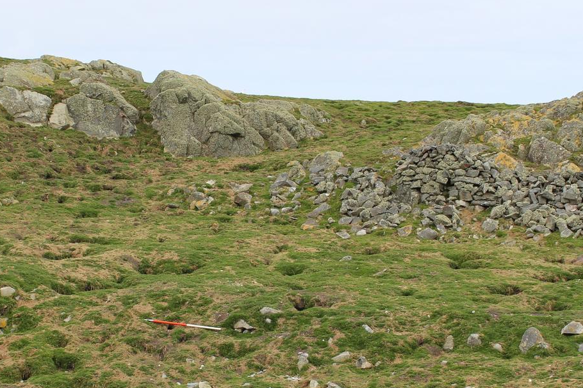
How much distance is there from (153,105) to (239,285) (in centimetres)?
3571

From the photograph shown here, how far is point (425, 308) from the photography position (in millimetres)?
28408

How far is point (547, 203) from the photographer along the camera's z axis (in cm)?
4150

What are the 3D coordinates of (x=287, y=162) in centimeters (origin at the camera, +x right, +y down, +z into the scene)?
(-37, -222, 5390)

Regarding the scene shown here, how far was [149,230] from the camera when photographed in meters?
40.7

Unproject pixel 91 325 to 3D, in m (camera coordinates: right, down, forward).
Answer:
(-7.30, 4.82, 26.96)

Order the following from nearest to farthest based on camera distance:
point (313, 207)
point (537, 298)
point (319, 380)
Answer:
point (319, 380) < point (537, 298) < point (313, 207)

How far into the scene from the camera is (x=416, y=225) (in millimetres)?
41057

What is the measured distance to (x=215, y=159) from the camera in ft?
190

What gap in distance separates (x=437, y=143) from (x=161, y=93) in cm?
2496

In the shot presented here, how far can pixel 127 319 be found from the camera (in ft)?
90.3

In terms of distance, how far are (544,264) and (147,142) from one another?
3441 centimetres

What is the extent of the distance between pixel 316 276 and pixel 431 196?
40.8 feet

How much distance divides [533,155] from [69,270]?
91.7 ft

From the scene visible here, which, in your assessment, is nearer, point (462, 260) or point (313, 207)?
point (462, 260)

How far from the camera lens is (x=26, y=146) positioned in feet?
179

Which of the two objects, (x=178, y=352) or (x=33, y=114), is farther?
(x=33, y=114)

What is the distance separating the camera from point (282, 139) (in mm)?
61024

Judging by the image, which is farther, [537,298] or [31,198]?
[31,198]

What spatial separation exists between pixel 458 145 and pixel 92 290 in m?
25.3

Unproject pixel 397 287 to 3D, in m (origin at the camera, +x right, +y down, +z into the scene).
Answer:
(4.21, 3.80, 31.17)

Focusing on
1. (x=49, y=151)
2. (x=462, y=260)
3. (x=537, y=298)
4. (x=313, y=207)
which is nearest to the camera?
(x=537, y=298)

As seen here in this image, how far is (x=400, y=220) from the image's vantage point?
41.5m
